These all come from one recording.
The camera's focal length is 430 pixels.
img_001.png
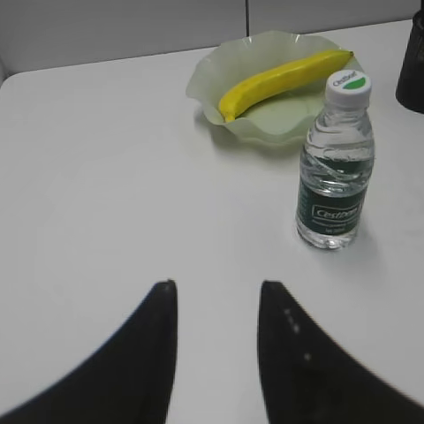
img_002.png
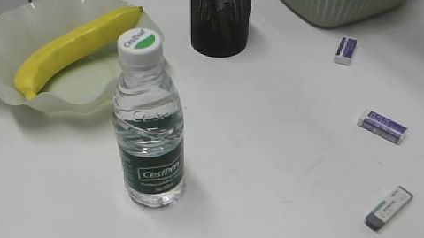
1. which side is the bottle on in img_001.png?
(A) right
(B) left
A
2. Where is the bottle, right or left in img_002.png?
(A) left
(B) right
A
